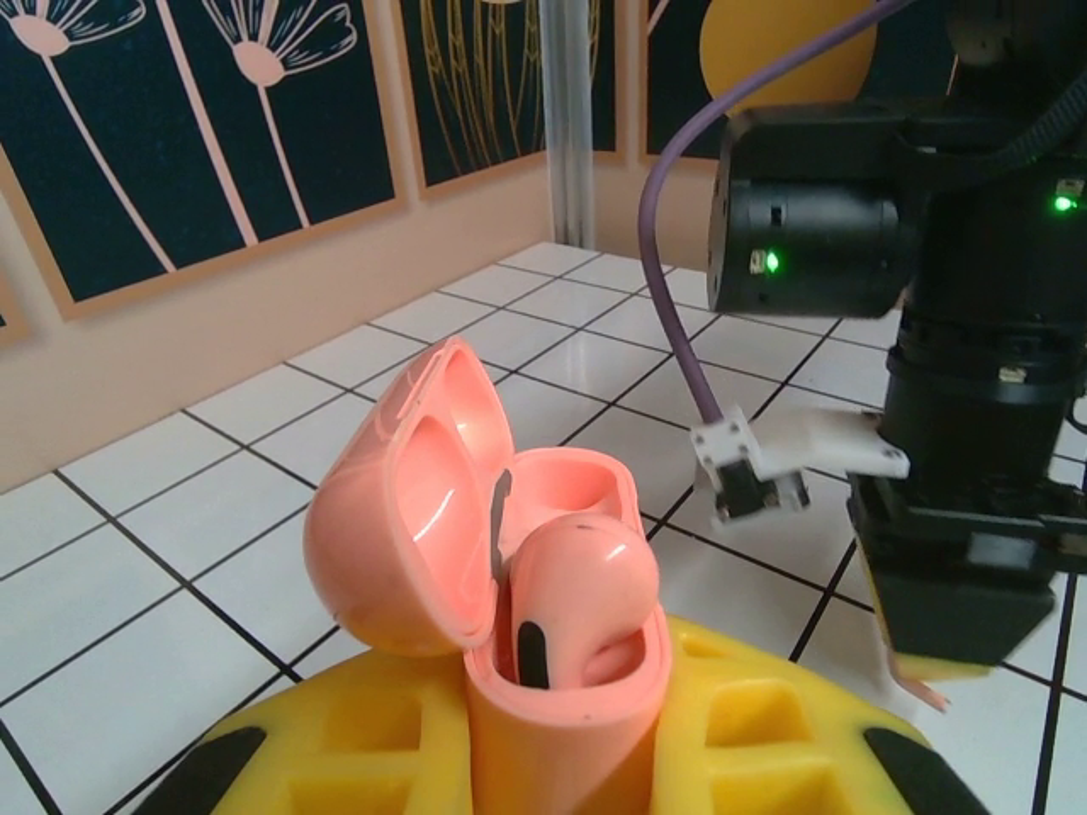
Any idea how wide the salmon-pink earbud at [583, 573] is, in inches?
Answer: approx. 0.6 in
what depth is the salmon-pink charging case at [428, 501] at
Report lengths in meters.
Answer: approx. 0.073 m
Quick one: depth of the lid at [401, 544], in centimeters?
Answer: approx. 5.9 cm
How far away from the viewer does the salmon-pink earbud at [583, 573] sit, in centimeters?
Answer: approx. 7.0 cm
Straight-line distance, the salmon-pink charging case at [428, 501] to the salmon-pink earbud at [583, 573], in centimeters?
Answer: approx. 1.8 cm
